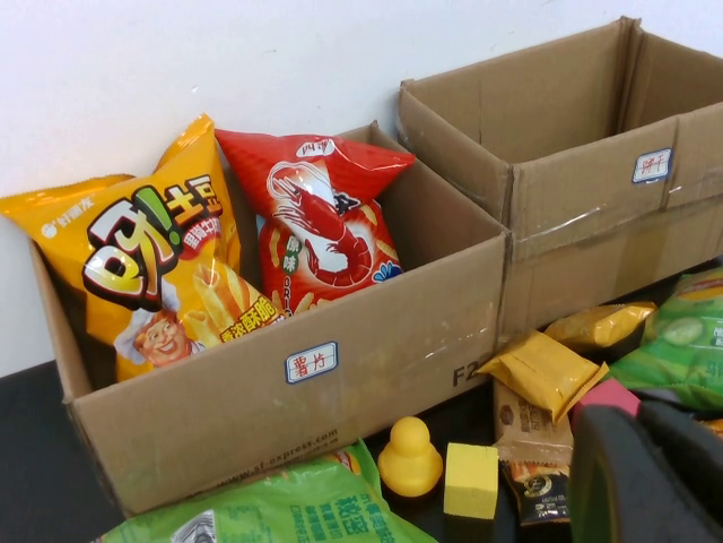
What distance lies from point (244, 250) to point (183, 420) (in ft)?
0.79

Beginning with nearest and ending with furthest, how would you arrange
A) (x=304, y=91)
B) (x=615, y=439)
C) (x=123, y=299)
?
1. (x=615, y=439)
2. (x=123, y=299)
3. (x=304, y=91)

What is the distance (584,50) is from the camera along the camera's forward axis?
0.71 metres

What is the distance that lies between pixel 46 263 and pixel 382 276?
0.859 feet

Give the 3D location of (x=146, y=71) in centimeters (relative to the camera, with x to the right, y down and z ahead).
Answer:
(-16.3, -16.2, 53.2)

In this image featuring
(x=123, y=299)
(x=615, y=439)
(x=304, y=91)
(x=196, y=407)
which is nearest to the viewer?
(x=615, y=439)

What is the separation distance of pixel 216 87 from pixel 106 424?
29.8 cm

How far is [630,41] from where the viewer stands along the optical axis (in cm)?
72.6

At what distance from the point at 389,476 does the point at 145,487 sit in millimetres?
173

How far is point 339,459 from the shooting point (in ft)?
1.61

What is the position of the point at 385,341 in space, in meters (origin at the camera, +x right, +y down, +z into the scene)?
(0.020, 0.044, 0.488)

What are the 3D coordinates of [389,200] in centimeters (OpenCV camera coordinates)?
(3.1, -7.8, 66.7)

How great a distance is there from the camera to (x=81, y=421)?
1.268 ft

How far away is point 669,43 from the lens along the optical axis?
0.69 metres

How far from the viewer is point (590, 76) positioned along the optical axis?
731 mm

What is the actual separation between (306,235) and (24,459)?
11.12 inches

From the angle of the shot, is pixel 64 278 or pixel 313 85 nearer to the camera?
pixel 64 278

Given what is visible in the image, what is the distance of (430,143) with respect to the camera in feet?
2.01

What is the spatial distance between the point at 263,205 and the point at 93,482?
9.87 inches

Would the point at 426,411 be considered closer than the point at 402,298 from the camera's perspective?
No

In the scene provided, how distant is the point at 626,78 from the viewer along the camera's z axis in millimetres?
747

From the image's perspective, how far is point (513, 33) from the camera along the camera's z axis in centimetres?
68.5

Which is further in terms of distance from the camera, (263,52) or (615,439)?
(263,52)
